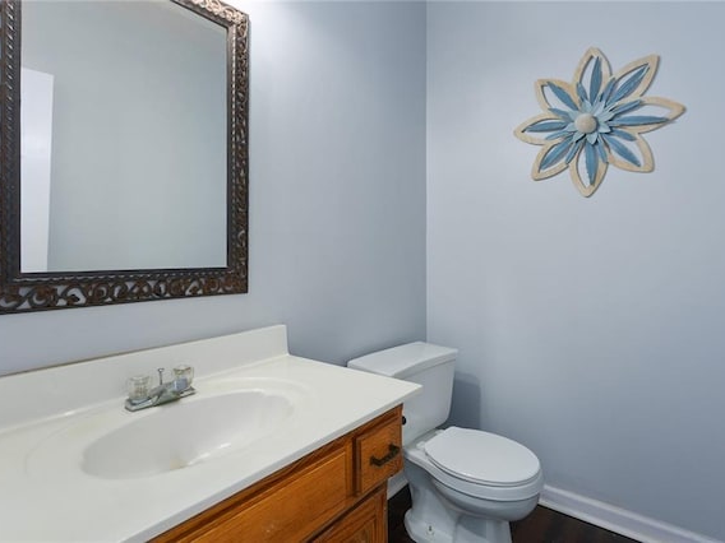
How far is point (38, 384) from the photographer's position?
87cm

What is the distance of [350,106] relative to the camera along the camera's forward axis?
5.51ft

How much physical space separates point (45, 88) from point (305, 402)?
93 cm

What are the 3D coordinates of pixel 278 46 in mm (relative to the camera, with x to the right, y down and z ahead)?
(-289, -783, 1382)

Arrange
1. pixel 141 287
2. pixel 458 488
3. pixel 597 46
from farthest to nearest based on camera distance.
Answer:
pixel 597 46 → pixel 458 488 → pixel 141 287

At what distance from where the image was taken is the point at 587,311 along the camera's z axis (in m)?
1.70

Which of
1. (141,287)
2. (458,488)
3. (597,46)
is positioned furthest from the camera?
(597,46)

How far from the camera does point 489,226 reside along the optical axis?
1.95 meters

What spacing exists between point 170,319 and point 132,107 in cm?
57

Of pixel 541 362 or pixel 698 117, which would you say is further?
pixel 541 362

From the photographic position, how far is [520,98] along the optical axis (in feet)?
6.06

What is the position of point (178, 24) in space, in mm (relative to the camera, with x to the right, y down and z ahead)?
(-526, -706, 1145)

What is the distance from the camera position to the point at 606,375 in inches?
65.2

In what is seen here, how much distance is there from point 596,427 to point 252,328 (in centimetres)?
151

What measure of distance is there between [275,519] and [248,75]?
1.24 m

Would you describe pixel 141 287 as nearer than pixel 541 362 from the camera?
Yes

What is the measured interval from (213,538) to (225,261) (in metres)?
0.80

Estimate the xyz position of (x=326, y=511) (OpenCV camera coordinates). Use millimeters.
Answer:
(-75, 502, 825)

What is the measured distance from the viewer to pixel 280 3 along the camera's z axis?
1.38m

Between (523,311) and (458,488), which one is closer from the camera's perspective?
(458,488)

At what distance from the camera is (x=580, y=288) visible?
1.71 metres

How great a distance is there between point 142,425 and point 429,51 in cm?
216

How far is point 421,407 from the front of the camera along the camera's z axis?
1.65 metres
